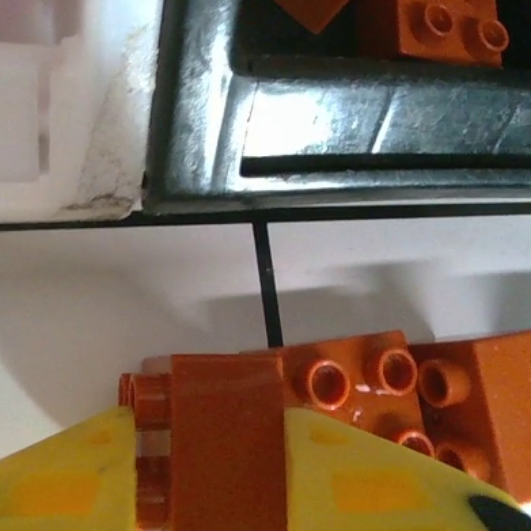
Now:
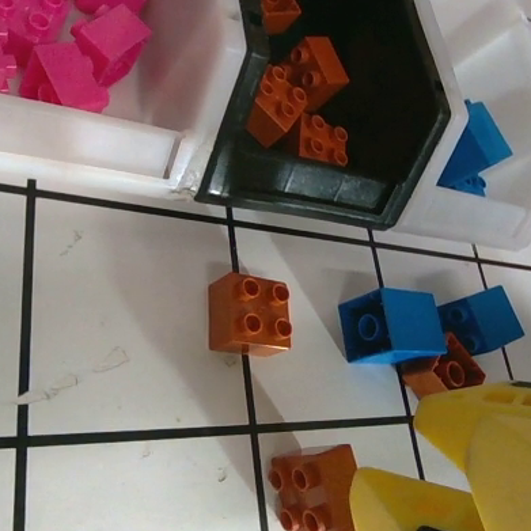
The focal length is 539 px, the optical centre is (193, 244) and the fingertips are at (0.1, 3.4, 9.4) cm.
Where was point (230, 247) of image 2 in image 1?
[258, 273]
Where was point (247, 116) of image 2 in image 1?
out of view
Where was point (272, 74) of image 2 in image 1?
out of view
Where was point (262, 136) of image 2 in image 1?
[304, 9]
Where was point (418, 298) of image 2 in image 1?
out of view
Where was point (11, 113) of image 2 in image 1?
out of view
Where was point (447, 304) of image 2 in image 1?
out of view
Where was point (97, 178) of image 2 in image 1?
out of view
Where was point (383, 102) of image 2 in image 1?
out of view
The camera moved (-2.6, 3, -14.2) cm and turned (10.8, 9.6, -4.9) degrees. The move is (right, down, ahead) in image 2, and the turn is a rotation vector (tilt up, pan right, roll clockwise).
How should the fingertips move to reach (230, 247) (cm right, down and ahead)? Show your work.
Match in image 1: (258, 273)
Lens distortion: small
With the camera's turn undone = (258, 273) rotated by (-10.8, -9.6, 4.9) degrees = (161, 379)
Disparity in y = 379 - 247 = 132 px
Pixels from centre = 379 - 244 = 135 px
Depth = (focal length × move down - pixels from centre × move ahead) / disparity = (539 × 3 - 135 × (-14.2)) / 132 = (1617 - (-1917)) / 132 = 3534 / 132 = 26.8 cm
Right of the camera = (x - centre x) × depth / focal length = (230 - 193) × 26.8 / 539 = 1.8 cm
Down from the camera = (y - centre y) × depth / focal length = (247 - 244) × 26.8 / 539 = 0.1 cm
Offset = (right, down, depth) - fingertips = (1.8, 0.1, 26.8) - (0.1, 3.4, 9.4) = (1.7, -3.3, 17.4) cm
Would the fingertips close on that exact spot? no
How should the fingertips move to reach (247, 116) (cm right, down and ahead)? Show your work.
Match in image 1: out of view, so can't triangulate
Depth ≈ 22.0 cm
Right of the camera = (x - centre x) × depth / focal length = (247 - 193) × 22.0 / 539 = 2.2 cm
Down from the camera = (y - centre y) × depth / focal length = (116 - 244) × 22.0 / 539 = -5.2 cm
Offset = (right, down, depth) - fingertips = (2.2, -5.2, 22.0) - (0.1, 3.4, 9.4) = (2.1, -8.6, 12.6) cm
Would the fingertips close on that exact spot? no
